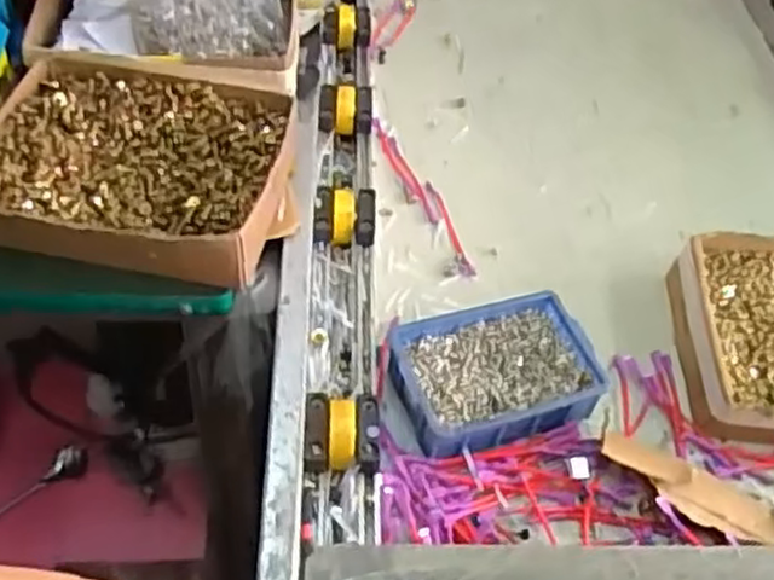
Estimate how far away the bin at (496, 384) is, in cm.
66.5
